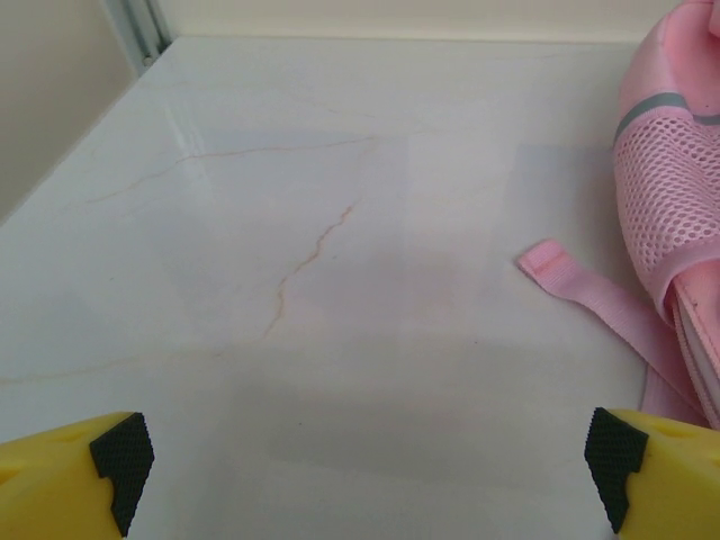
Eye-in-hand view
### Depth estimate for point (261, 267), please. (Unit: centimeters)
23.7

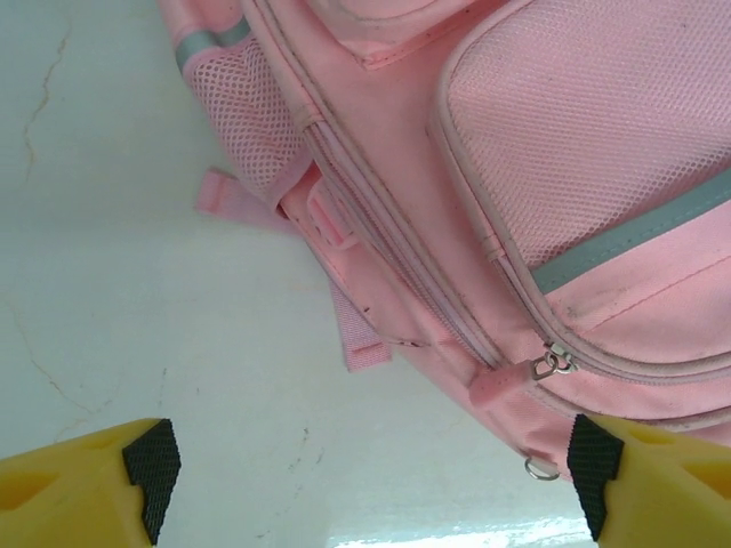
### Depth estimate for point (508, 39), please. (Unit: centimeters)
15.2

